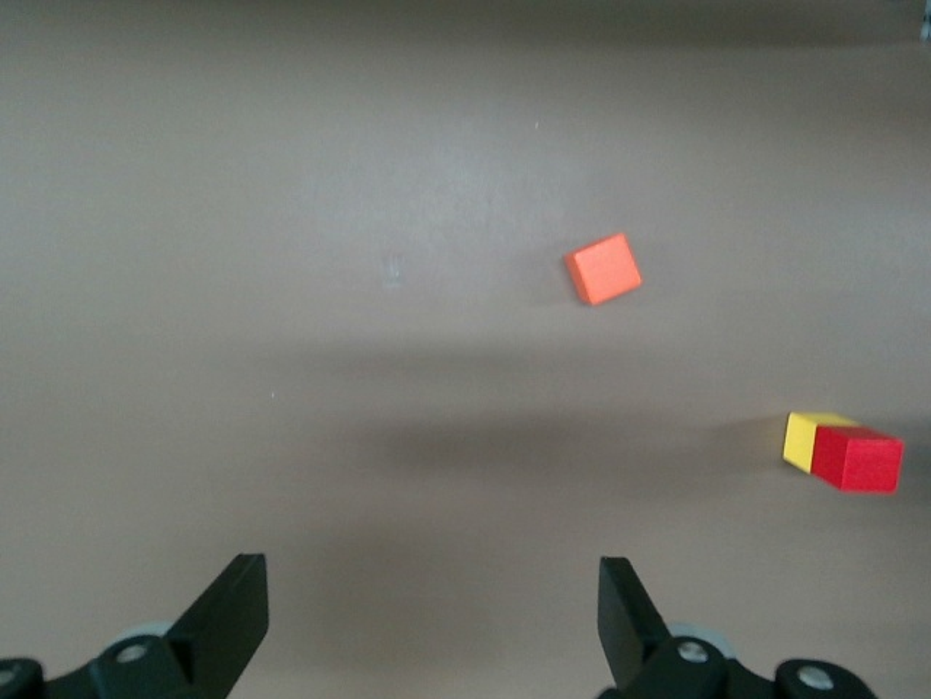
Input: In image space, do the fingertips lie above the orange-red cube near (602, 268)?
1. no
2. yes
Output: 1
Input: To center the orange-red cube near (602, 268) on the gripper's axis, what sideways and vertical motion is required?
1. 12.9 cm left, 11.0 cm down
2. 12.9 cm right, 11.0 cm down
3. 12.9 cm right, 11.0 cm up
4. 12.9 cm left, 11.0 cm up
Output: 3
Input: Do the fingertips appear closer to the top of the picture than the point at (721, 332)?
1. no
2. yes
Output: 1
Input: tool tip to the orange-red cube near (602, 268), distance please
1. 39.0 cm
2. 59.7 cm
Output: 1
